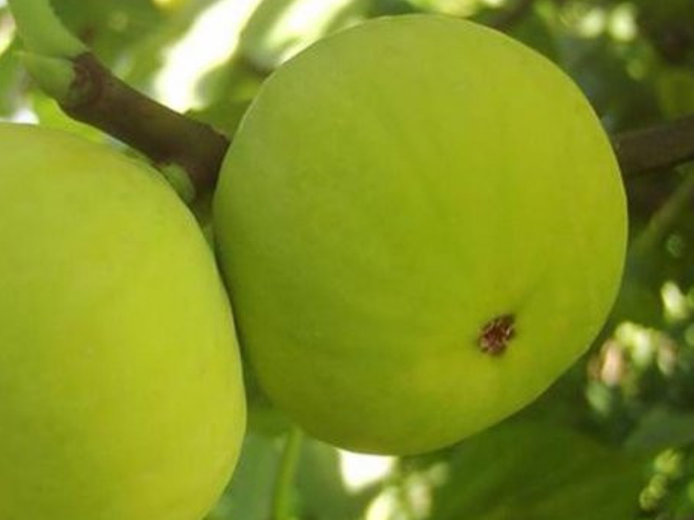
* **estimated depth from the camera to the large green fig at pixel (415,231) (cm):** 26.5
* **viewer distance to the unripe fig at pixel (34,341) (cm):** 25.3
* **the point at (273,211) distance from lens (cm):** 26.8
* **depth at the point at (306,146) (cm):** 26.8
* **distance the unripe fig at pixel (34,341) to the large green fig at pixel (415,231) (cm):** 4.3
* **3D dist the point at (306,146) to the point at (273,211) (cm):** 0.8
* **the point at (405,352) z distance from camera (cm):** 27.0
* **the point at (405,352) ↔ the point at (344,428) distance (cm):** 1.3
